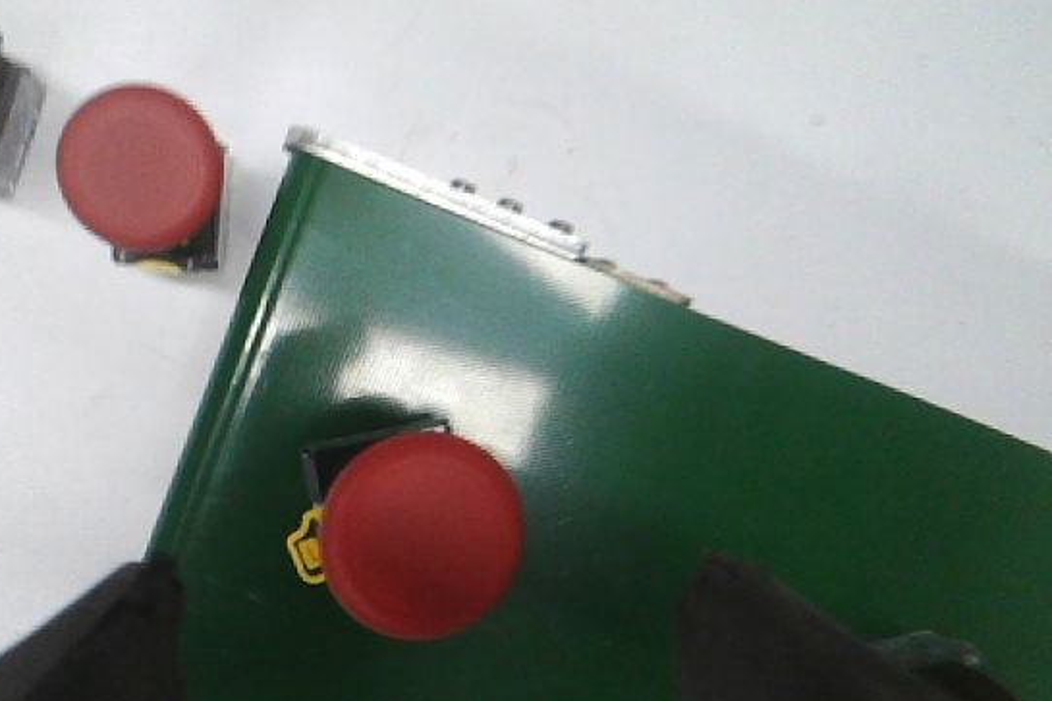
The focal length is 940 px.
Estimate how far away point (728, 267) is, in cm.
32.3
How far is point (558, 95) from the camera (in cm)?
31.2
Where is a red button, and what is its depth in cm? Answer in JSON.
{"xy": [423, 516], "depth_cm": 18.3}
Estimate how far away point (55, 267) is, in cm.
29.7
